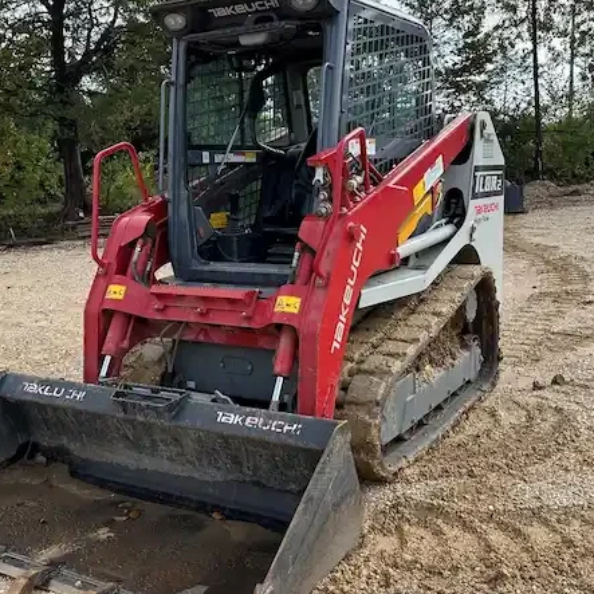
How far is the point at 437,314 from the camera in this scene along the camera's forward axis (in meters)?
4.80

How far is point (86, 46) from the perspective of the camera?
17.1 metres

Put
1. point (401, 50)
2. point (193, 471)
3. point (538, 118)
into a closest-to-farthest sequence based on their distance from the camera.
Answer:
point (193, 471), point (401, 50), point (538, 118)

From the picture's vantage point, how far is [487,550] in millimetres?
3649

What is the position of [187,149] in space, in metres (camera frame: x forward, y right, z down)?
(4.90, -0.61, -0.82)

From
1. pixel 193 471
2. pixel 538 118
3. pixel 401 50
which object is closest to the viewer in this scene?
pixel 193 471

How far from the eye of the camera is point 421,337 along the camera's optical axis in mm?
4507

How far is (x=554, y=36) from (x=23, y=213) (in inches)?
492

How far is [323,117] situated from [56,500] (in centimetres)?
226

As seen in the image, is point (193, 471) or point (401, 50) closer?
point (193, 471)

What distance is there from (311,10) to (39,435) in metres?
2.47

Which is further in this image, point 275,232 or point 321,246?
point 275,232

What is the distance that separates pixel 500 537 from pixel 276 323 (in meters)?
1.37

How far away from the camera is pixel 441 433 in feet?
16.1

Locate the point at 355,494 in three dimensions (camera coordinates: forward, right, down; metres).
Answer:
(3.53, 0.24, 0.80)

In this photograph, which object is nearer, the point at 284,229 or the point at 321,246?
the point at 321,246

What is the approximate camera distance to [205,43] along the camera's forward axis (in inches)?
189

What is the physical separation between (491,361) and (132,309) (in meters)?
2.60

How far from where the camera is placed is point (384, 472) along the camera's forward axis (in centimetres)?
419

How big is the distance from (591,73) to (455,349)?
697 inches

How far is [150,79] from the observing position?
54.7 feet

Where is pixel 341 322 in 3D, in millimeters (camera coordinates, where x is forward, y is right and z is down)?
(4070, 205, 118)

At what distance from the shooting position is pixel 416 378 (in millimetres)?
4697
